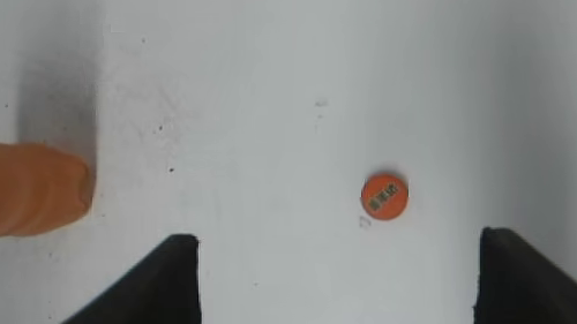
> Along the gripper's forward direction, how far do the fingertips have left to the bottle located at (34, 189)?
Still 19.5 cm.
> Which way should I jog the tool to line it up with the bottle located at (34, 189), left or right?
Going by the photo, left.
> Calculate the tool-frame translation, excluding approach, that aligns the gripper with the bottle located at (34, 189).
You'd move 17.2 cm left and 7.9 cm down.
